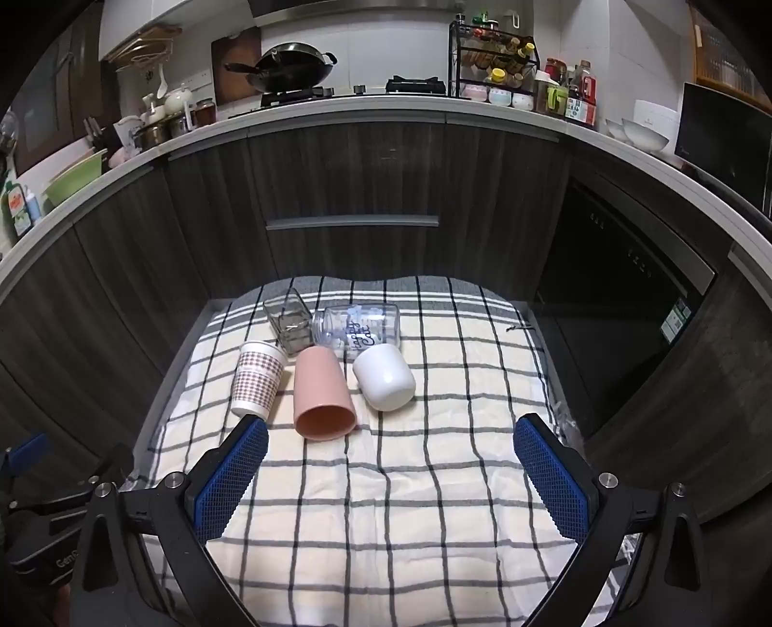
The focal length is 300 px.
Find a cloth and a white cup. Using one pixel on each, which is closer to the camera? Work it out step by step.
Cloth: at (414, 519), depth: about 27.8 cm
White cup: at (387, 382), depth: about 34.6 cm
Compare the depths: 27.8 < 34.6
Closer: cloth
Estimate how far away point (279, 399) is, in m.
0.389
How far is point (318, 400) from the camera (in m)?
0.309
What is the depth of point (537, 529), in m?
0.254
